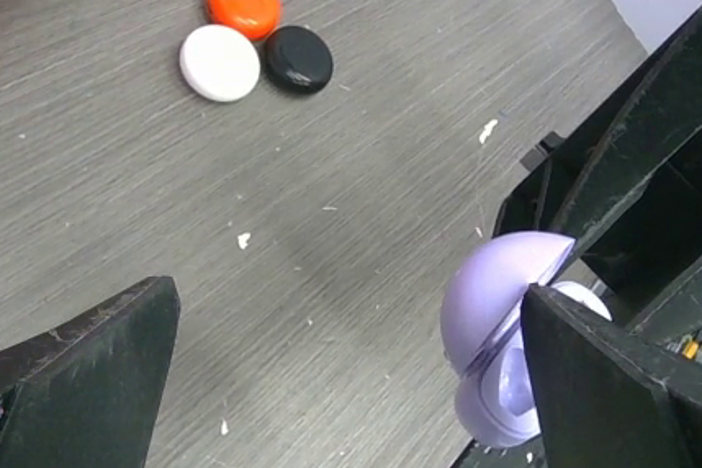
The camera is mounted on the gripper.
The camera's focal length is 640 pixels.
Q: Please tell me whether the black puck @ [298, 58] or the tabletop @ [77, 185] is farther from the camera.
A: black puck
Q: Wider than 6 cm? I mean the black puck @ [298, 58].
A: Nope
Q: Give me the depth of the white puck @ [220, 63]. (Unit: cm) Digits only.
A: 39
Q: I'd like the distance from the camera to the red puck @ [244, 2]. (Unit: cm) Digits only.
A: 41
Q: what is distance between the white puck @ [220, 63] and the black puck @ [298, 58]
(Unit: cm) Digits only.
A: 5
